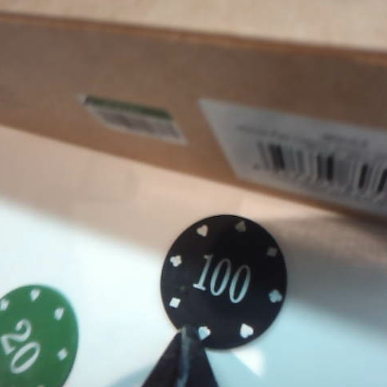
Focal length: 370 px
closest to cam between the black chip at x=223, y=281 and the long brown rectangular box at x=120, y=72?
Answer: The long brown rectangular box sits closer.
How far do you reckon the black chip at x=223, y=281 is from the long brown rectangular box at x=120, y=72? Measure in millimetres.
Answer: It's about 65 millimetres.
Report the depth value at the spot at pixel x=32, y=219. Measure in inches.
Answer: Estimated at 5.5 inches.
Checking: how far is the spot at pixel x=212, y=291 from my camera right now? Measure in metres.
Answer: It's about 0.109 metres away.
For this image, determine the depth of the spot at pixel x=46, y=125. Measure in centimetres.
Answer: Its depth is about 13.3 centimetres.
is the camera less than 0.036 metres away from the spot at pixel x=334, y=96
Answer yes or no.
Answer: No.
